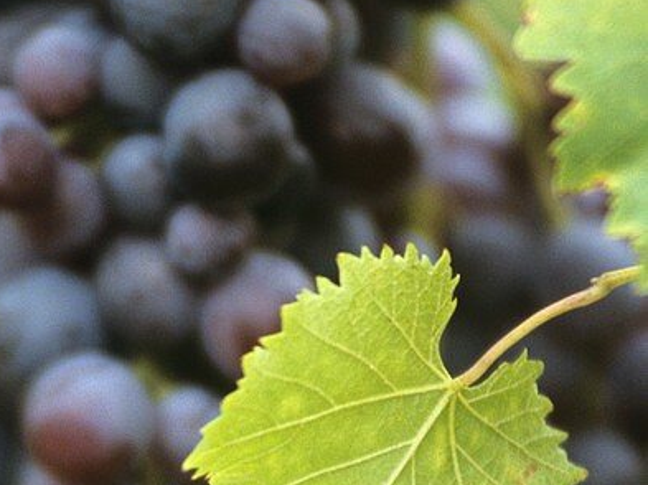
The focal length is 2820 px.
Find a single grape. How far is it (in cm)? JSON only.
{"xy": [88, 419], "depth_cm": 28.4}
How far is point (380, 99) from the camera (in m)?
0.285
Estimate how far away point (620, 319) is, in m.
0.298
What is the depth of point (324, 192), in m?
0.292
